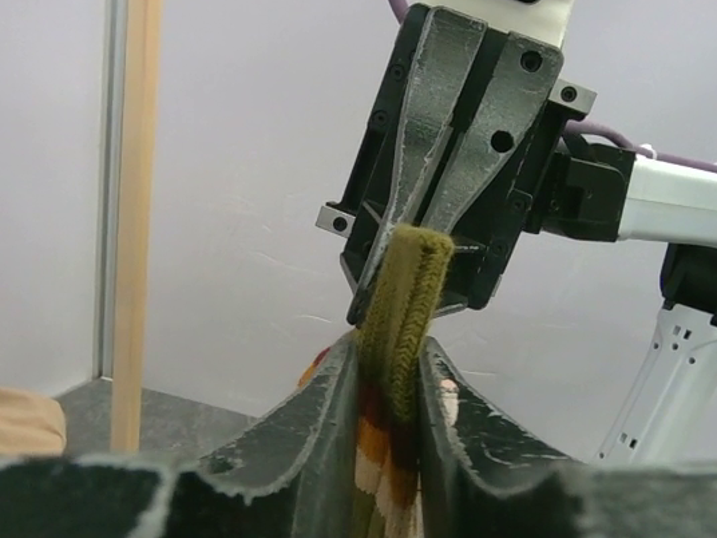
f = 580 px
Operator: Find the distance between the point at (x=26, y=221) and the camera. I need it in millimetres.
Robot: approx. 815 mm
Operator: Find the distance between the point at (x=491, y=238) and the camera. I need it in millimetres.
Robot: approx. 221 mm
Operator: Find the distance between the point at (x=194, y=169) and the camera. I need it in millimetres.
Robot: approx. 909 mm
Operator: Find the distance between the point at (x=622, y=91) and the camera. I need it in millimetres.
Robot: approx. 703 mm
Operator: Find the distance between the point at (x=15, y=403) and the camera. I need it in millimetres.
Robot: approx. 736 mm
